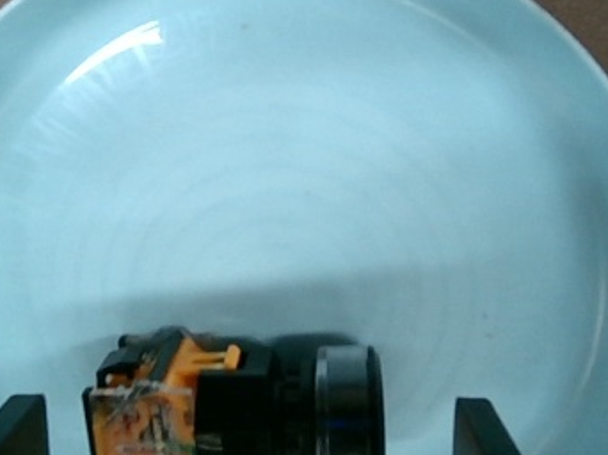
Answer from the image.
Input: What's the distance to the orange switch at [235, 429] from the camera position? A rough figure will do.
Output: Close to 6 inches.
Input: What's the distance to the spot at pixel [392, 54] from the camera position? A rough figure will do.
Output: Close to 6 inches.
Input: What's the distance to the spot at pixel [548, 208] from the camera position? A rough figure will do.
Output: Close to 7 inches.
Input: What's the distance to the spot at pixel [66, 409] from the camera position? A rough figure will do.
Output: Close to 7 inches.
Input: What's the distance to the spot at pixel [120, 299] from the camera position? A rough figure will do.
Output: Close to 7 inches.
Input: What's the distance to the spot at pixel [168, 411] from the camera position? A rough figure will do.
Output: Close to 6 inches.
